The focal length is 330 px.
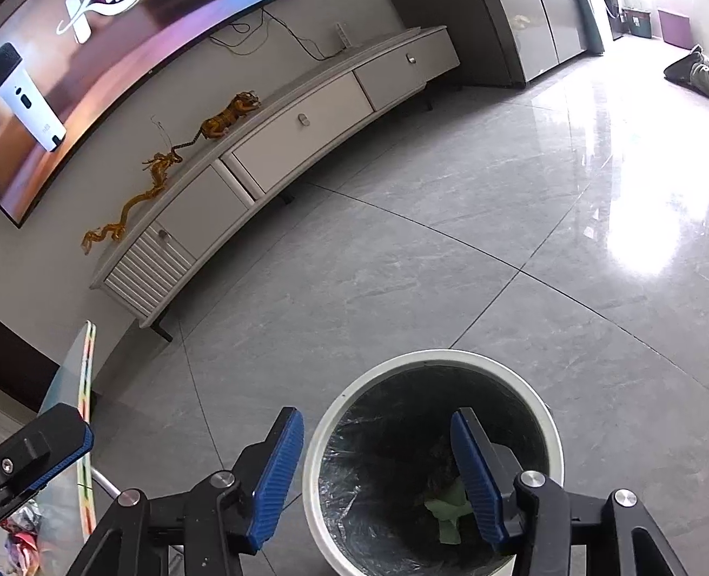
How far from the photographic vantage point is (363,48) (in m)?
1.17

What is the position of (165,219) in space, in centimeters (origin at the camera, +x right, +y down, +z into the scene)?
(-64.1, -25.0, 98.7)

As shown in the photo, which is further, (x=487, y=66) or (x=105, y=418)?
(x=487, y=66)

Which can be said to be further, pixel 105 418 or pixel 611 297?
pixel 105 418

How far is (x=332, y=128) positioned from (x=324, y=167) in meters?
0.23

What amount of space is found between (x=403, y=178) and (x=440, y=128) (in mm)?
353

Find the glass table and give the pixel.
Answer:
(66, 393)

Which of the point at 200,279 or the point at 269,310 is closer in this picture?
the point at 269,310

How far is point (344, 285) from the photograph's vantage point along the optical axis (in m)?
0.86

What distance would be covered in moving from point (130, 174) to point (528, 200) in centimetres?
138.6

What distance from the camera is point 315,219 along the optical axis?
1151mm

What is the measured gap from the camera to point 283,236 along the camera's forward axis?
1189mm

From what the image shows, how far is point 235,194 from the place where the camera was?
3.637ft

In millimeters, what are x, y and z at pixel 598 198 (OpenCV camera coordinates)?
(617, -255, 667)

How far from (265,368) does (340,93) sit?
3.363 feet

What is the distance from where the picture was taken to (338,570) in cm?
21.5

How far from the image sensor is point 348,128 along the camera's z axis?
1.23 m

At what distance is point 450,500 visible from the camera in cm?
34.9

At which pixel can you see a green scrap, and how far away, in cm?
(450, 517), 34.0 cm

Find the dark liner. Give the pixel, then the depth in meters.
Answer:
[361,496], 0.321 meters
